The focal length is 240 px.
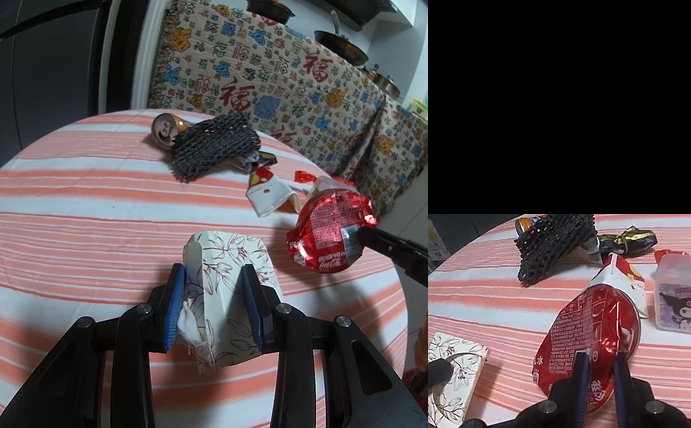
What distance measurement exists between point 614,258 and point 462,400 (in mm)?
186

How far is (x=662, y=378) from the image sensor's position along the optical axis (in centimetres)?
16.7

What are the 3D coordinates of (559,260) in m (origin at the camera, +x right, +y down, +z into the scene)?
(-0.001, -0.075, 0.301)

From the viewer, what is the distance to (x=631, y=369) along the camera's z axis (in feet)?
0.599

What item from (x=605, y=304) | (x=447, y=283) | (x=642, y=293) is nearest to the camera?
(x=605, y=304)

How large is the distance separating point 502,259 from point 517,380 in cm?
22.3

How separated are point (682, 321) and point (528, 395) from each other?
14.0 centimetres

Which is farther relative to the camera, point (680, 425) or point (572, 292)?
point (572, 292)

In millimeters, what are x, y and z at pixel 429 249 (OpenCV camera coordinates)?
(-1012, -506, 1620)

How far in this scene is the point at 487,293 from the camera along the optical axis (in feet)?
1.060

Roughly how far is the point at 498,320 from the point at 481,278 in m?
0.111

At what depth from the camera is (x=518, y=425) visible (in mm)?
76

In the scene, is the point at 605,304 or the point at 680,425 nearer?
the point at 680,425

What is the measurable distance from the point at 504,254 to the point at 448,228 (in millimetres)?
1009

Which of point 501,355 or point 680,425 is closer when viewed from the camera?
point 680,425

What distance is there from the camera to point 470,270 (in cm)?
38.9

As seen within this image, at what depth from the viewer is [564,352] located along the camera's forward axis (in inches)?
6.31

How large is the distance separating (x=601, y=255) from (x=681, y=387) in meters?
0.169

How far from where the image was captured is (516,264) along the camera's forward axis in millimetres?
346

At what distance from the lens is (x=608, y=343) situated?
0.139m

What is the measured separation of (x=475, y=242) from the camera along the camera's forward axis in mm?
468

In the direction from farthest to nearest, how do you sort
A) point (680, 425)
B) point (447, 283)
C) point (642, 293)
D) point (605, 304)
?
point (447, 283) > point (642, 293) > point (605, 304) > point (680, 425)

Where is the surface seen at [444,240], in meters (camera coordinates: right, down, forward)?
(-0.701, -0.452, 1.285)
